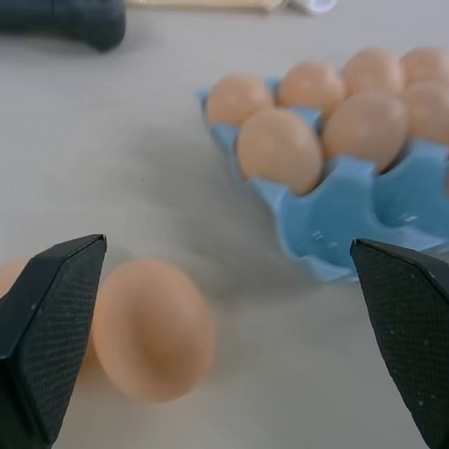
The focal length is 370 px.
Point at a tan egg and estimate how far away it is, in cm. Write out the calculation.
Location: (152, 327)
Edge pixels: (143, 400), (165, 263)
Apparent size = sqrt((165 - 143)^2 + (400 - 263)^2) = 139 px
Physical size: about 4.2 cm
Distance from the camera = focal length * physical size / apparent size = 370 * 4.2 / 139 = 11.2 cm
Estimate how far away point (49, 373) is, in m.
0.066
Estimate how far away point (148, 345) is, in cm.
10.5
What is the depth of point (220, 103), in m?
0.188
